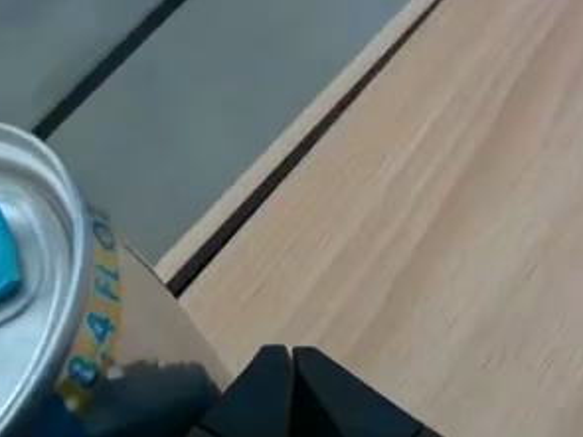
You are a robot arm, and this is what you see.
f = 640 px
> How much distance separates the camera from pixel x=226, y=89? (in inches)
64.4
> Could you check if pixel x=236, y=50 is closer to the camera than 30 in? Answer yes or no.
no
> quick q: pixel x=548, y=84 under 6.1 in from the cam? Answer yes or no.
no
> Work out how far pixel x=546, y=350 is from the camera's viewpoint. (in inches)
6.9
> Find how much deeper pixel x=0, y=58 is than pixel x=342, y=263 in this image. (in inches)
70.8
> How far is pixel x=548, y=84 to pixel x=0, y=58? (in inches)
82.8
